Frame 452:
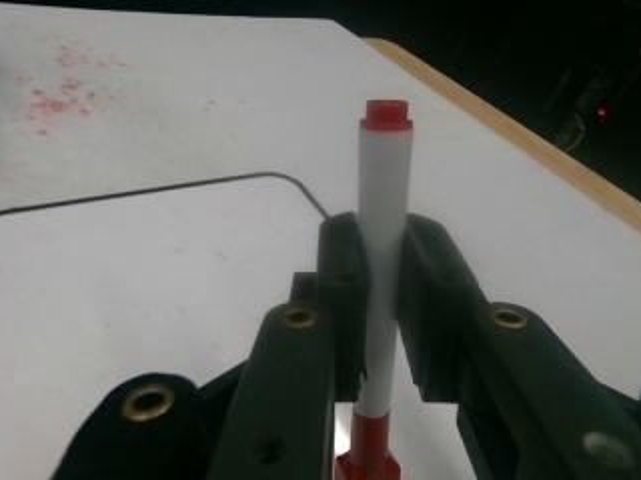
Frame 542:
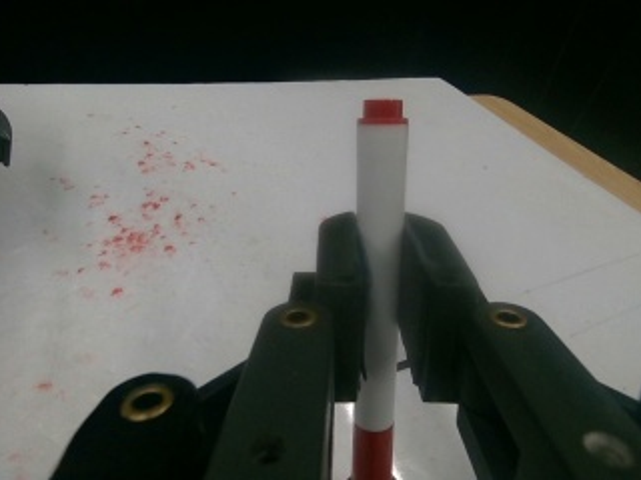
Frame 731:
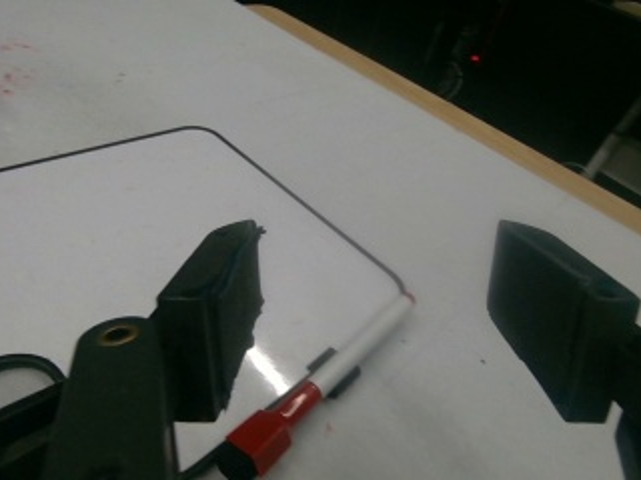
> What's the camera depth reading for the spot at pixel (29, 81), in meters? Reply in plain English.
The spot at pixel (29, 81) sits about 0.331 meters away.
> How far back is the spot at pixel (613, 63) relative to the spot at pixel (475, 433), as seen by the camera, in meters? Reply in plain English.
That's about 1.189 meters.
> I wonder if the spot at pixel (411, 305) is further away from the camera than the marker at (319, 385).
Yes
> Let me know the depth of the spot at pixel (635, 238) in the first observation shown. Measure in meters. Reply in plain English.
0.295 meters from the camera.
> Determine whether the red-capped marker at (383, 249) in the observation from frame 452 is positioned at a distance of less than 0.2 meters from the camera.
Yes
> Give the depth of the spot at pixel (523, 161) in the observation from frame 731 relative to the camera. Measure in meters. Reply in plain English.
Its depth is about 0.438 meters.
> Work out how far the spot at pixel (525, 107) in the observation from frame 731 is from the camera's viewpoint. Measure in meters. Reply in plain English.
It's roughly 1.702 meters from the lens.
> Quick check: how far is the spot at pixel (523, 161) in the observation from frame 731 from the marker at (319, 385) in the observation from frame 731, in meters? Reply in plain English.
I get 0.362 meters.
